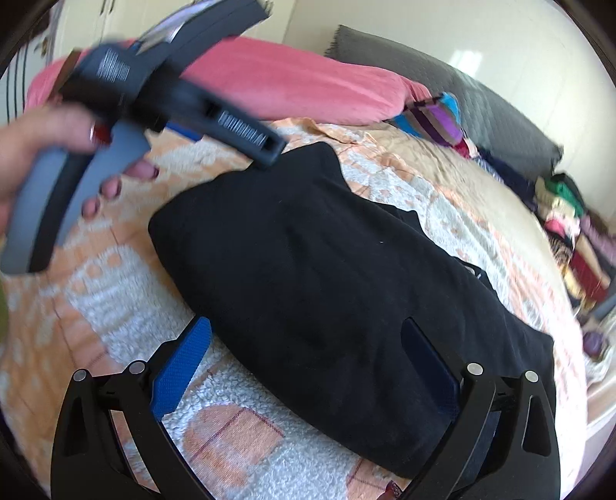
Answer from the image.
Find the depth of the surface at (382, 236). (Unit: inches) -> 7.8 inches
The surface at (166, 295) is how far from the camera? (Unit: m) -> 0.136 metres
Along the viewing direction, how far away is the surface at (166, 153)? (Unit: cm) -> 24.9 centimetres
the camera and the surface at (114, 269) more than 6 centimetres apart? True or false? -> true
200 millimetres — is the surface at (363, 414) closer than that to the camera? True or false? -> true
